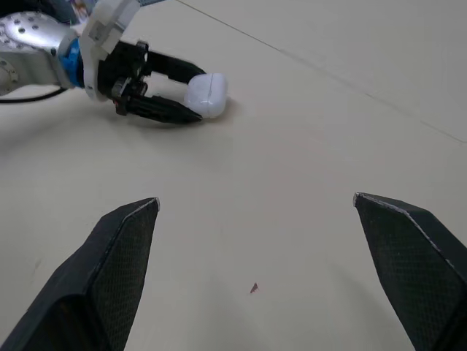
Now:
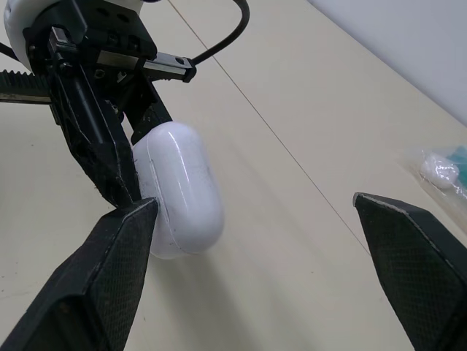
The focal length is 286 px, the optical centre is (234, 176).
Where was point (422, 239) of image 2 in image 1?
on the gripper
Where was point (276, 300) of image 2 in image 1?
hidden
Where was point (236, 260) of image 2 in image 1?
[300, 173]
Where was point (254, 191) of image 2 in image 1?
[305, 115]
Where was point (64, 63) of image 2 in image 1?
moved
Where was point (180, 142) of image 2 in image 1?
moved
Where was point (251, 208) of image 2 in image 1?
[306, 129]
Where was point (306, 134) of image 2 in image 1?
[351, 58]
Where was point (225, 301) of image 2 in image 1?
[296, 209]
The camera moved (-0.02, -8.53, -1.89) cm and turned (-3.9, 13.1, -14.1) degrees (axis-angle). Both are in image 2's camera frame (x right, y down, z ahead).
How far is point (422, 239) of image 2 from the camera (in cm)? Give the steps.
Match in image 1: it moves with the camera, so can't triangulate
Depth ≈ 6.7 cm
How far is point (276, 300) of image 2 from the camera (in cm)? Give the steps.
Match in image 1: hidden, so can't triangulate
Depth ≈ 23.5 cm
